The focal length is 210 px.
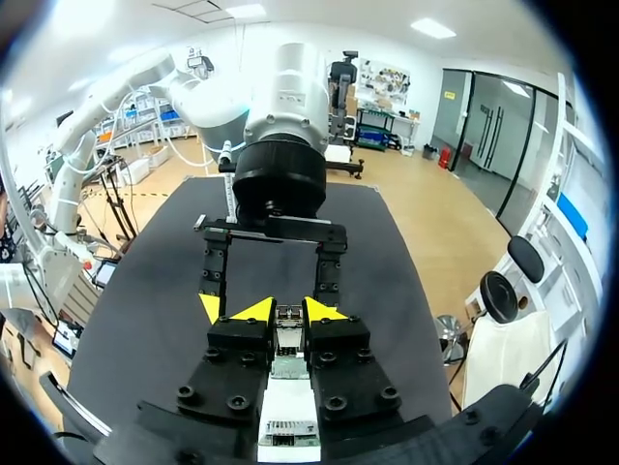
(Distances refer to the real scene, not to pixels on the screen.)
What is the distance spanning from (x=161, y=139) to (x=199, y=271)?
439.2 cm

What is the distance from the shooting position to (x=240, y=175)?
0.126 m

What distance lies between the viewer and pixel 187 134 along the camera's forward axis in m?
3.486

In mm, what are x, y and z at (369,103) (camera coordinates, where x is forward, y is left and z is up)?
(3229, -1407, 2357)

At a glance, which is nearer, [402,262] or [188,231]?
[402,262]

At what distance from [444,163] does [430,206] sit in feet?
6.794

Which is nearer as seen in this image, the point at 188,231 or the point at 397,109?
the point at 188,231

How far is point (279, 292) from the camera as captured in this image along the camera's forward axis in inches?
13.57

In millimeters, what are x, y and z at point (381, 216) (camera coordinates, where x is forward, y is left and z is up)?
(532, -235, 26)

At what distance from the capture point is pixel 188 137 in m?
3.570

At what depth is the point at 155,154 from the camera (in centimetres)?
251.2

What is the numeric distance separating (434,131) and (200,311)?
5076 mm

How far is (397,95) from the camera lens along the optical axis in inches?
121.15

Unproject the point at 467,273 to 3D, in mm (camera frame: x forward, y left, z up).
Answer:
(1266, -1475, -411)

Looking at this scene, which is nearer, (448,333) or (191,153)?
(448,333)

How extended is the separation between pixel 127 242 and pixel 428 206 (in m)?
3.097

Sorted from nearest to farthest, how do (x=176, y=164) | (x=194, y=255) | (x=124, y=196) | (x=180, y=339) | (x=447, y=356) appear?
(x=180, y=339) → (x=194, y=255) → (x=447, y=356) → (x=124, y=196) → (x=176, y=164)

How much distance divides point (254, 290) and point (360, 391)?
0.314 metres

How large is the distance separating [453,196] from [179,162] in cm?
415.5

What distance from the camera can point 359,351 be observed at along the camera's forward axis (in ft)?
0.234

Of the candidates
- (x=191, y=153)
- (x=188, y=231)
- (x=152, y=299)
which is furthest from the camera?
(x=191, y=153)

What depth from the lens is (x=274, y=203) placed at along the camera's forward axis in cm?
14.3

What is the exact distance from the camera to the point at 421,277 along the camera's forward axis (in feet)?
4.174
